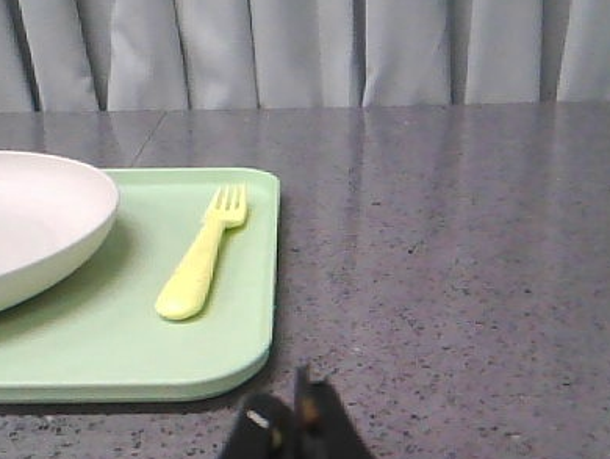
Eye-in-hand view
Quick one: how much further out is the spot at (224, 14) than the spot at (482, 292)?
(A) 34 centimetres
(B) 16 centimetres
Answer:
(A) 34 centimetres
Measure the straight-line distance from the spot at (318, 227) to the spot at (362, 119).
(A) 7 centimetres
(B) 52 centimetres
(C) 14 centimetres
(D) 27 centimetres
Answer:
(D) 27 centimetres
Find which of the spot at (14, 263) and the spot at (362, 119) lies farther from the camera.
(A) the spot at (362, 119)
(B) the spot at (14, 263)
Answer:
(A) the spot at (362, 119)
How far into the scene is the spot at (33, 91), counting from the camera?
(A) 123 centimetres
(B) 76 centimetres
Answer:
(B) 76 centimetres
Is distance camera to the spot at (318, 227) smaller than 70 centimetres?
(A) Yes
(B) No
Answer:
(A) Yes
Please tell me the depth of the spot at (443, 19) as seen from the camera.
(A) 179 centimetres
(B) 113 centimetres
(C) 71 centimetres
Answer:
(C) 71 centimetres
